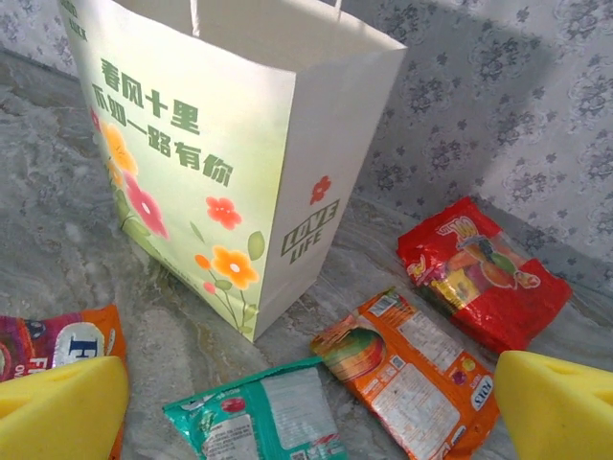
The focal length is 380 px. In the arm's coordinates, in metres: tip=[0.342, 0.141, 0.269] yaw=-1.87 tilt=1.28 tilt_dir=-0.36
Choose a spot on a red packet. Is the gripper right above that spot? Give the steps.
Red packet: at (496, 292)
Going straight down, the gripper lands: below the image
Error right in the image ~ 0.244 m
Error up in the image ~ 0.204 m
Image right, in the arm's axes = (cos(yaw), sin(yaw)) = (cos(-1.87), sin(-1.87)) = (-0.295, -0.956)
Image up, in the arm's axes = (-sin(yaw), cos(yaw)) = (0.956, -0.295)
Move = error right * image right + error up * image up = 0.244 * (-0.295, -0.956) + 0.204 * (0.956, -0.295) = (0.123, -0.293) m
Goal = tip + move = (0.342, 0.141) + (0.123, -0.293) = (0.465, -0.152) m
Distance to move = sqrt(0.123**2 + (-0.293)**2) = 0.318 m
Lined up (within 0.02 m)? 0.318 >= 0.02, so no
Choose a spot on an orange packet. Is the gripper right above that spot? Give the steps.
Orange packet: at (426, 388)
Going straight down, the gripper lands: below the image
Error right in the image ~ 0.153 m
Error up in the image ~ 0.108 m
Image right, in the arm's axes = (cos(yaw), sin(yaw)) = (cos(-1.87), sin(-1.87)) = (-0.295, -0.956)
Image up, in the arm's axes = (-sin(yaw), cos(yaw)) = (0.956, -0.295)
Move = error right * image right + error up * image up = 0.153 * (-0.295, -0.956) + 0.108 * (0.956, -0.295) = (0.058, -0.178) m
Goal = tip + move = (0.342, 0.141) + (0.058, -0.178) = (0.400, -0.037) m
Distance to move = sqrt(0.058**2 + (-0.178)**2) = 0.187 m
Lined up (within 0.02 m)? 0.187 >= 0.02, so no
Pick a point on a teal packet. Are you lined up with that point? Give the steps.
Teal packet: at (271, 414)
Going straight down, the gripper lands: below the image
Error right in the image ~ 0.011 m
Error up in the image ~ 0.072 m
Image right, in the arm's axes = (cos(yaw), sin(yaw)) = (cos(-1.87), sin(-1.87)) = (-0.295, -0.956)
Image up, in the arm's axes = (-sin(yaw), cos(yaw)) = (0.956, -0.295)
Move = error right * image right + error up * image up = 0.011 * (-0.295, -0.956) + 0.072 * (0.956, -0.295) = (0.066, -0.032) m
Goal = tip + move = (0.342, 0.141) + (0.066, -0.032) = (0.408, 0.109) m
Distance to move = sqrt(0.066**2 + (-0.032)**2) = 0.073 m
Lined up (within 0.02 m)? 0.073 >= 0.02, so no
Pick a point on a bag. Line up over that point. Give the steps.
Bag: at (235, 128)
Going straight down, the gripper lands: below the image
Error right in the image ~ -0.038 m
Error up in the image ~ 0.154 m
Image right, in the arm's axes = (cos(yaw), sin(yaw)) = (cos(-1.87), sin(-1.87)) = (-0.295, -0.956)
Image up, in the arm's axes = (-sin(yaw), cos(yaw)) = (0.956, -0.295)
Move = error right * image right + error up * image up = -0.038 * (-0.295, -0.956) + 0.154 * (0.956, -0.295) = (0.158, -0.009) m
Goal = tip + move = (0.342, 0.141) + (0.158, -0.009) = (0.500, 0.132) m
Distance to move = sqrt(0.158**2 + (-0.009)**2) = 0.158 m
Lined up to begin with (within 0.02 m)? 0.158 >= 0.02, so no
